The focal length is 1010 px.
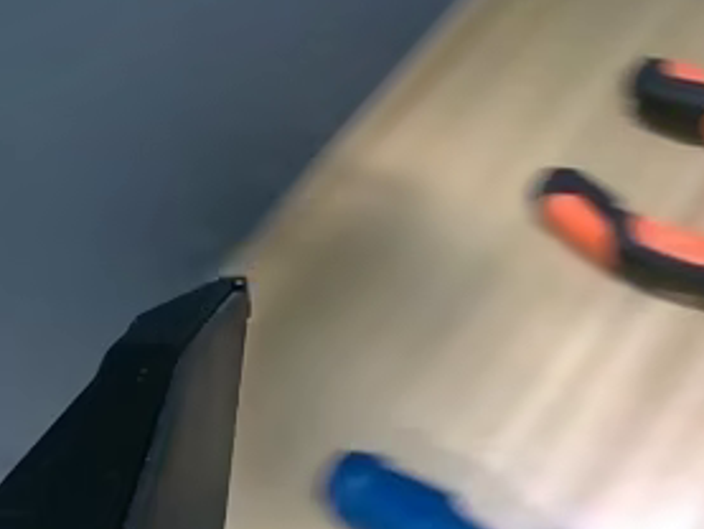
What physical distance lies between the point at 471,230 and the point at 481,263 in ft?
0.040

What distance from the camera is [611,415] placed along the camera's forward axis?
0.249 metres

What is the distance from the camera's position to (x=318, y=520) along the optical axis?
0.262 m

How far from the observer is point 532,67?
32.0cm

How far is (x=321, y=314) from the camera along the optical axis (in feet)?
0.968

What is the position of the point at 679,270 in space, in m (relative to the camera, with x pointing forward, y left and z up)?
(0.255, -0.086, -0.002)

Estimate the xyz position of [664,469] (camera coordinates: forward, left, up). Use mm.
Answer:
(237, -76, -50)

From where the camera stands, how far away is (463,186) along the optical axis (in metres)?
0.304

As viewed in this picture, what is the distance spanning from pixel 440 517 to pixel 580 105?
0.458ft

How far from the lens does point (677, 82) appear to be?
0.284m

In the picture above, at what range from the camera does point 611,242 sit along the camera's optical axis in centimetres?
26.5

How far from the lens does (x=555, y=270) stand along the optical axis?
0.913 ft

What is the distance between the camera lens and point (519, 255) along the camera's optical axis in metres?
0.285

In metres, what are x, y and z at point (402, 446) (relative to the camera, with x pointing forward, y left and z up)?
(0.265, -0.014, -0.048)

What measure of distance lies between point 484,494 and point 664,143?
0.117 m
